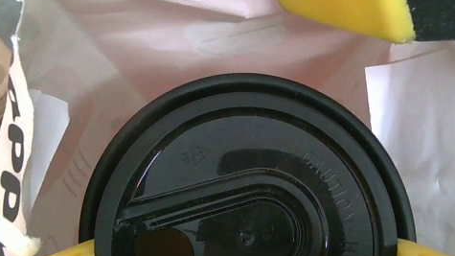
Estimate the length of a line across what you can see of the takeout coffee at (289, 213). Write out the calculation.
Physical span ≈ 8.0 cm
Edge pixels: (82, 213), (411, 213)
Span in pixels = 411 − 82 = 329 px
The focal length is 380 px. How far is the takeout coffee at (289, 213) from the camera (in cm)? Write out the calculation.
Depth = focal length × physical span ÷ span in pixels = 380 × 8.0 ÷ 329 = 9.2 cm
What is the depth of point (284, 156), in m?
0.092
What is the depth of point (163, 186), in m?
0.089
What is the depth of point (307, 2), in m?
0.094
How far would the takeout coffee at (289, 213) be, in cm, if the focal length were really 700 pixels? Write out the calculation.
Depth = focal length × physical span ÷ span in pixels = 700 × 8.0 ÷ 329 = 17.0 cm
